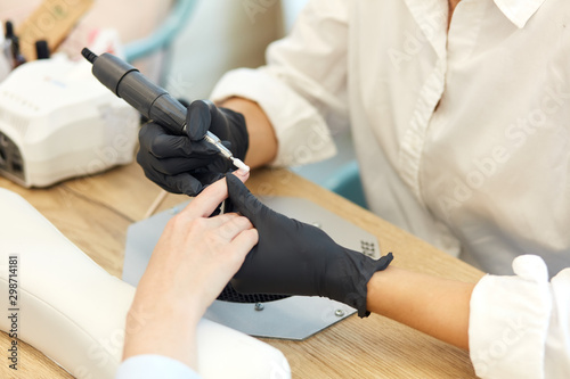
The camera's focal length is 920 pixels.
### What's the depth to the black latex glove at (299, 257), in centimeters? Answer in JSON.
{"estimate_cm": 80.6}

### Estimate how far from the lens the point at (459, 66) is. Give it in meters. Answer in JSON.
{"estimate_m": 0.990}

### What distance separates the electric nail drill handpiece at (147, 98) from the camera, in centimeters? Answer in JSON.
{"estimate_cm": 87.4}

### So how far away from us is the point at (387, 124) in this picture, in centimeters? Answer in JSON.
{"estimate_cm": 111.3}

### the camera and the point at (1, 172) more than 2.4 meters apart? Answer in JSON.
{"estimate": false}

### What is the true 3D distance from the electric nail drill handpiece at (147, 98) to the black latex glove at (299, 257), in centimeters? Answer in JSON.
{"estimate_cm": 21.5}

